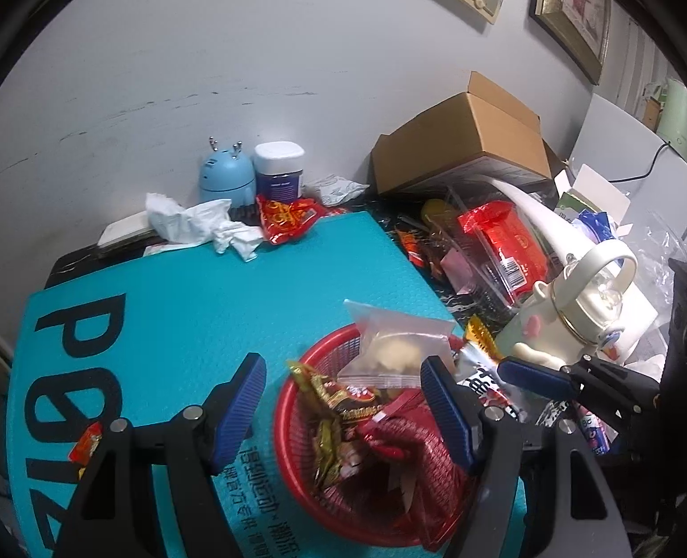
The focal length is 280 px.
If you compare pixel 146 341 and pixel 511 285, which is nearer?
pixel 146 341

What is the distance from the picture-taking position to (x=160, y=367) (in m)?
0.212

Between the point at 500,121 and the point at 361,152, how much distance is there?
24.8 centimetres

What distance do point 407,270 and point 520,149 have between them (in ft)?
0.831

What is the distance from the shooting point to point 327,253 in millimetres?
349

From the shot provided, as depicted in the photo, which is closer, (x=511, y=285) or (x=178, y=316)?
(x=178, y=316)

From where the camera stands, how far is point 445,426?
79mm

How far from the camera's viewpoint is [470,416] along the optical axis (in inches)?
2.76

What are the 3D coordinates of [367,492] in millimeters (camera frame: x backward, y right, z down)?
(-159, 19, 160)

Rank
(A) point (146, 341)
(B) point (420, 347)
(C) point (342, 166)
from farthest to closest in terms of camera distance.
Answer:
(C) point (342, 166)
(A) point (146, 341)
(B) point (420, 347)

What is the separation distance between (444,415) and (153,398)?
0.244m

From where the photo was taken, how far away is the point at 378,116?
1.339 feet

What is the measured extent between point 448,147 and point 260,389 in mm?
338

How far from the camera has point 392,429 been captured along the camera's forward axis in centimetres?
13.7

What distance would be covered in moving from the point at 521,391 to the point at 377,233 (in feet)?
0.954

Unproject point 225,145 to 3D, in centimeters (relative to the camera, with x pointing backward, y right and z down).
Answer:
(-34.4, -17.4, -19.8)

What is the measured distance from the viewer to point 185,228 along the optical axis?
313 millimetres

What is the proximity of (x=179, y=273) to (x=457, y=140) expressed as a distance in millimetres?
379

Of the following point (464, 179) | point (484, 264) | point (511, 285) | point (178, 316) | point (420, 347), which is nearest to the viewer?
point (420, 347)

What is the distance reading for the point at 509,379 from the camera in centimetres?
14.6

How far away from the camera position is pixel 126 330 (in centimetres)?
22.6

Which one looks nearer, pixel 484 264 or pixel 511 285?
pixel 511 285

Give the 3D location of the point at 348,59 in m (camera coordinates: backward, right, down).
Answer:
(-0.316, 0.008, -0.334)
